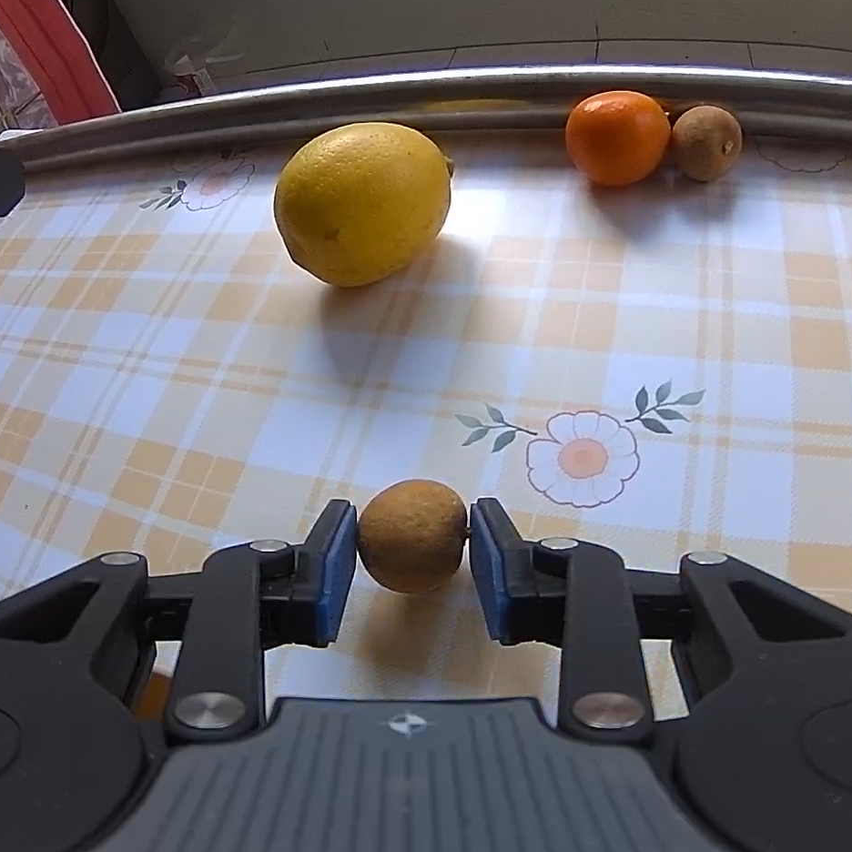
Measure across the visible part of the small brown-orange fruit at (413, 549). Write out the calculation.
True size ≈ 2.4 cm
Endpoints: (413, 480), (413, 594)
Size in pixels = 594 - 480 = 114 px
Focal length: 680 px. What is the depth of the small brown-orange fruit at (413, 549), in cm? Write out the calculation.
Depth = focal length · true size / size in pixels = 680 · 2.4 / 114 = 14.3 cm
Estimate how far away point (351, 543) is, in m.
0.127
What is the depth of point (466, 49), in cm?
130.1
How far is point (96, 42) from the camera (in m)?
1.308
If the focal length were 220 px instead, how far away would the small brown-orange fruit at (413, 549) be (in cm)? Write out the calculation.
Depth = focal length · true size / size in pixels = 220 · 2.4 / 114 = 4.6 cm
